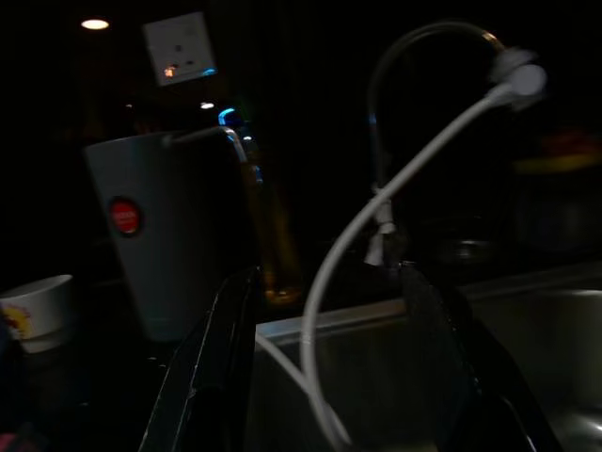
(1) In standard image coordinates, is the x value of the wall socket less than half the image width?
Solution: yes
(2) To slip past the wall socket without contact, should the gripper travel along the left or right part of the frame?
Solution: right
